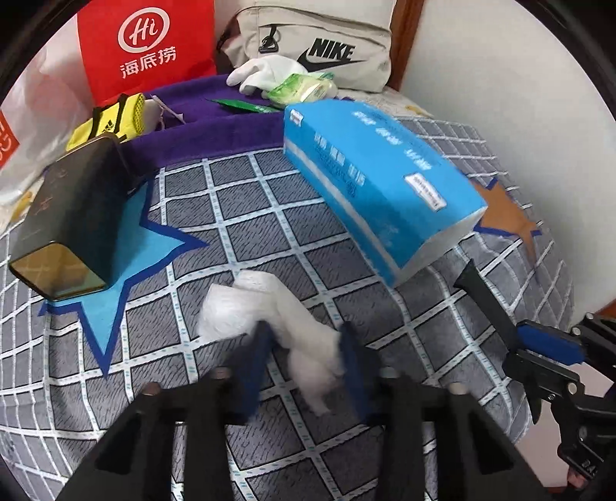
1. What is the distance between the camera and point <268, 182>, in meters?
0.188m
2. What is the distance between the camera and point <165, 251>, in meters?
0.143m
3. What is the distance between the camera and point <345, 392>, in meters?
0.114m
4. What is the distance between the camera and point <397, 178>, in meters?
0.119m
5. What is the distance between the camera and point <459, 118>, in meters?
0.419m
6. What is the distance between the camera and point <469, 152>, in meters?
0.289m
